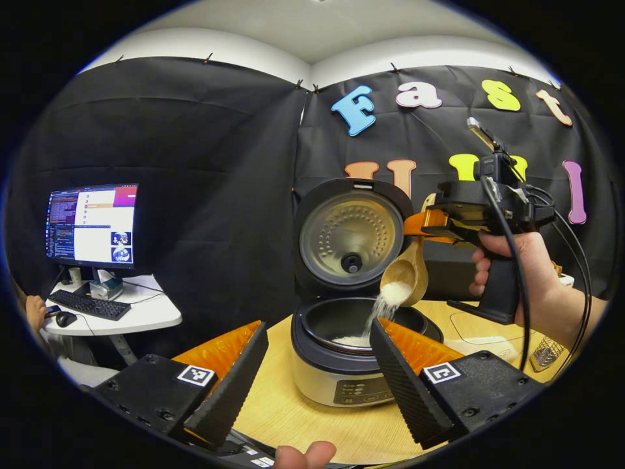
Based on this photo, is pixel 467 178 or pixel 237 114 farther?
pixel 237 114

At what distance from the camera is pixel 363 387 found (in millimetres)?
159

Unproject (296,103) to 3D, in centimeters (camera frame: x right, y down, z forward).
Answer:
(-10.3, -87.4, 98.4)

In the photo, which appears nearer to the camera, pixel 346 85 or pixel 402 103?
pixel 402 103

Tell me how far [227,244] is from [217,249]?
0.167 ft

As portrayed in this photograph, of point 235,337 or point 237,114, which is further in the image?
point 237,114

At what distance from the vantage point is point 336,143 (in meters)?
0.919

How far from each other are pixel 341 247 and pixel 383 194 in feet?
0.409

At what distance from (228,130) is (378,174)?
69.5 cm

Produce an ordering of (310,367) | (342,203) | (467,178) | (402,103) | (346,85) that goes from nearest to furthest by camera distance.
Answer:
(310,367)
(342,203)
(467,178)
(402,103)
(346,85)

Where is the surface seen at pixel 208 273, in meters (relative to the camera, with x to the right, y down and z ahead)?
(-0.438, 0.185, 0.772)

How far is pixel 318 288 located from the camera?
358 mm

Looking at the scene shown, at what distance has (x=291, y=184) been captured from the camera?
1011mm

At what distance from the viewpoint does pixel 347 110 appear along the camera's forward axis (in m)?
0.873

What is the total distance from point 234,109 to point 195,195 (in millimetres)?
497

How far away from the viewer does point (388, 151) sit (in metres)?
0.757

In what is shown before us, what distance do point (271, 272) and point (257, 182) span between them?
47.9 cm

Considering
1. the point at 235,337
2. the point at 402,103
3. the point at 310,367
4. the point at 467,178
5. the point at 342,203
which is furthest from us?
the point at 402,103

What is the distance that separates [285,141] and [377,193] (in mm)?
853

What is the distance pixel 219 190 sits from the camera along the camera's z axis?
787 mm

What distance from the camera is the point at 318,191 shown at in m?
0.298

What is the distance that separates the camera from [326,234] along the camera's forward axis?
339 mm

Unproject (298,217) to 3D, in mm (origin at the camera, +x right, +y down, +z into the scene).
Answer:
(-21, -29, 312)
